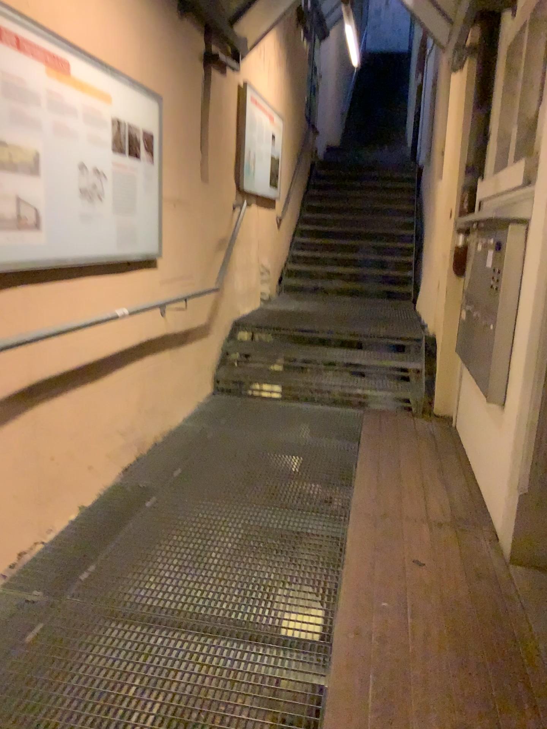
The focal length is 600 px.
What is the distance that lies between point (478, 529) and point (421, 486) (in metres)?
0.51

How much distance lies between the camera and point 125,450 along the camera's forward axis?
3.27m

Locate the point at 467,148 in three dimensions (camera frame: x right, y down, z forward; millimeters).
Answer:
(1318, -1411, 4078)

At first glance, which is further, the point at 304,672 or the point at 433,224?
the point at 433,224

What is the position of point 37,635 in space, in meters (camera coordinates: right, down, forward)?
(-0.75, 0.89, 1.92)

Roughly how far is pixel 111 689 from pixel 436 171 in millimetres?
3796

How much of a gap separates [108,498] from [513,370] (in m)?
1.92

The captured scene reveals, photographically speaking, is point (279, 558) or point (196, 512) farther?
point (196, 512)

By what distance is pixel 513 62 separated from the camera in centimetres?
318

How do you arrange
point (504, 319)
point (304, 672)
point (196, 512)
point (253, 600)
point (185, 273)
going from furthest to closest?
point (185, 273)
point (196, 512)
point (504, 319)
point (253, 600)
point (304, 672)

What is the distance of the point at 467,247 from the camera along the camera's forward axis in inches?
159

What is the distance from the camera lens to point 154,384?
365 cm

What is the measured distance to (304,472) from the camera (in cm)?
334

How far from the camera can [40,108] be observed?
2.27 metres

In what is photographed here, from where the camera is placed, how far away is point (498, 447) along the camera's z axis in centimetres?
266

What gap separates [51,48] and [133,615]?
2.12m

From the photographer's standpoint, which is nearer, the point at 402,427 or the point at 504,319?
the point at 504,319

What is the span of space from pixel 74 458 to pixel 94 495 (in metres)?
0.27

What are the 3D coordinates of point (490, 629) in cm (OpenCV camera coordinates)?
(74, 93, 206)

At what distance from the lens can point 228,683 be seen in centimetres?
177

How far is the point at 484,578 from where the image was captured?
2361mm

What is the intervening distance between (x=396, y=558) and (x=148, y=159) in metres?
2.43

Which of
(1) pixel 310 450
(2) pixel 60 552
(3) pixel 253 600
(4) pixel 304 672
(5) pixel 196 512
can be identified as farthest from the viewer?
(1) pixel 310 450
